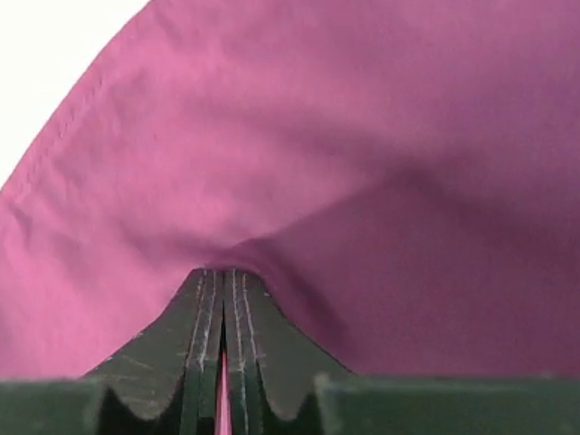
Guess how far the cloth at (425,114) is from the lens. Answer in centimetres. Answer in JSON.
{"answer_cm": 13.5}
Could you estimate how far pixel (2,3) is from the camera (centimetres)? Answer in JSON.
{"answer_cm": 15.2}
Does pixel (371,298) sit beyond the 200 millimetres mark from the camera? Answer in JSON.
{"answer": false}
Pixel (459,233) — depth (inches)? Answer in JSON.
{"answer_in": 5.5}
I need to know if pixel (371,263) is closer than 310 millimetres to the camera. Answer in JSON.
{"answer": true}
